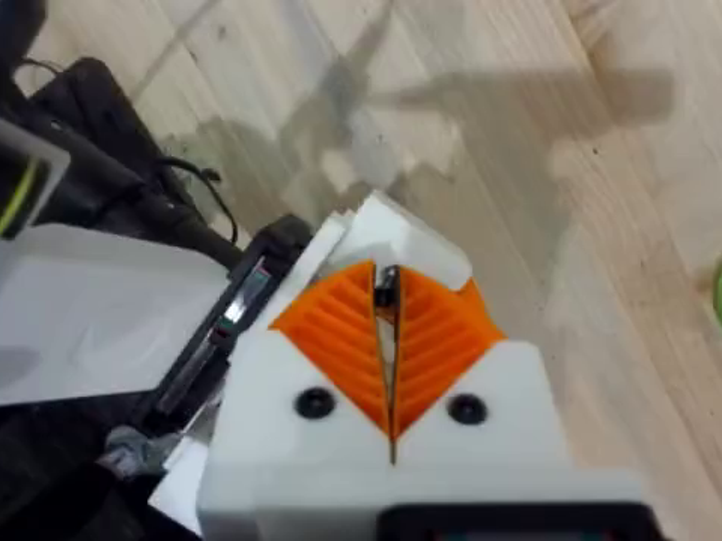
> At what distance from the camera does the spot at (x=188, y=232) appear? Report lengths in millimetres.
It's roughly 235 millimetres from the lens.
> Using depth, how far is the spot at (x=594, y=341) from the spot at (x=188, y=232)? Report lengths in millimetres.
Roughly 295 millimetres.
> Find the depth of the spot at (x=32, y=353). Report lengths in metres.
About 0.166 metres.
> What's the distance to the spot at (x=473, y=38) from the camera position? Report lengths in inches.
It's roughly 13.8 inches from the lens.
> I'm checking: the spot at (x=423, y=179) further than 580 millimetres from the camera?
No
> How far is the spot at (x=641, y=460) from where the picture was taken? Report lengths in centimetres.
41.0 centimetres or so.
